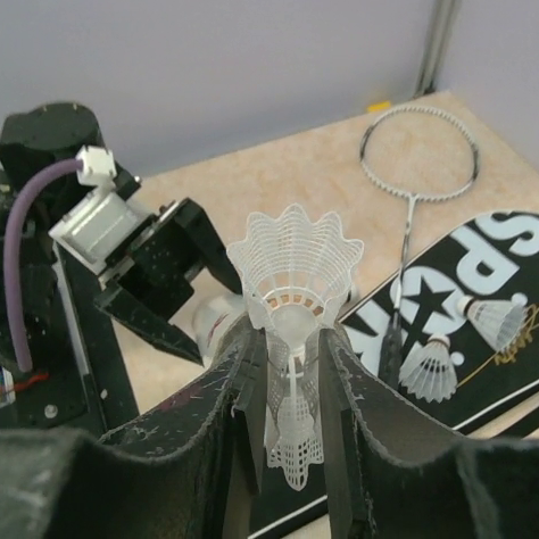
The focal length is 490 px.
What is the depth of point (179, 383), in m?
0.58
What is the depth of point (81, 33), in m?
0.64
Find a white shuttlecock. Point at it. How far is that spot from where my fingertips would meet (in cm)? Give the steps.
Where the fingertips would meet: at (289, 337), depth ≈ 14.9 cm
White shuttlecock: at (498, 316), depth ≈ 57.3 cm
Forward = object depth - fingertip depth = 57.3 - 14.9 = 42.4 cm
Right of the fingertips ≈ 23.3 cm
Down from the fingertips ≈ 3.4 cm
Total distance = sqrt(forward^2 + right^2 + down^2) = sqrt(42.4^2 + 23.3^2 + 3.4^2) = 48.5 cm
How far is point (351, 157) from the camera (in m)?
0.82
